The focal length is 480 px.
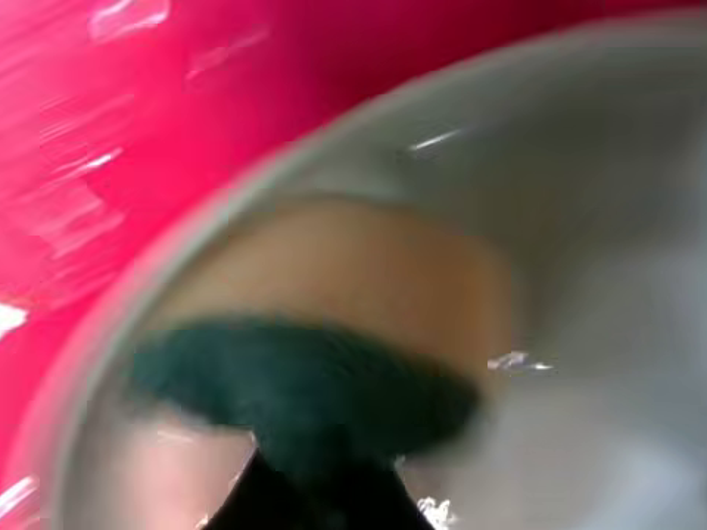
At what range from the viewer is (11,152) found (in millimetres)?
66

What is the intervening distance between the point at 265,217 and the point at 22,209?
3.7 cm

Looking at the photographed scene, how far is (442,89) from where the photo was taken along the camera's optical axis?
78 mm

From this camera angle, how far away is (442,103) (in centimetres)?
7.9

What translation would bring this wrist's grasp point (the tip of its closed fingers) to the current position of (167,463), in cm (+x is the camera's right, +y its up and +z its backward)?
(-3.2, -0.7, -0.2)

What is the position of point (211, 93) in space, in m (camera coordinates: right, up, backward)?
(-0.021, 0.025, -0.069)

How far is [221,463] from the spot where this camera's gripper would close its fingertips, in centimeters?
2.2

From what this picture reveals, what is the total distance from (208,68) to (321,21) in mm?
18

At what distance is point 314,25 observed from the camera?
6.8cm

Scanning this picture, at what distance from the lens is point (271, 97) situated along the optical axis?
0.072 m

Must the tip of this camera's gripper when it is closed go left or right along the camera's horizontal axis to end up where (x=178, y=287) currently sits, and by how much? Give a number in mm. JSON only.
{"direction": "left", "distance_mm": 24}

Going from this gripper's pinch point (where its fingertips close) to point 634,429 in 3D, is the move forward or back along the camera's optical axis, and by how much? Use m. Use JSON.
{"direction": "forward", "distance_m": 0.025}

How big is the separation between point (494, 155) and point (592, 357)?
55 millimetres

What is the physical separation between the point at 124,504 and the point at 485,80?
0.110 metres

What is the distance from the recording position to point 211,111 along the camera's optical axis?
7.0 centimetres

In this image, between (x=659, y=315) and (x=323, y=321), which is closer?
(x=323, y=321)

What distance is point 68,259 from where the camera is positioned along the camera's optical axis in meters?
0.076

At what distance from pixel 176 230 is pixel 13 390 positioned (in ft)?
0.149

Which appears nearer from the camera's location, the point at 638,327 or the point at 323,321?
the point at 323,321

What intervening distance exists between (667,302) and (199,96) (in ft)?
0.340

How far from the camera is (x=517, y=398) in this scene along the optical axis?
0.357ft

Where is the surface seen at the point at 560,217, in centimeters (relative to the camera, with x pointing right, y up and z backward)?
(4.0, 0.9, -9.5)

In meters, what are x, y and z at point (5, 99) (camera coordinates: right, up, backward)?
(-0.048, 0.023, -0.062)

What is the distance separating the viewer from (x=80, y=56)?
2.44 inches
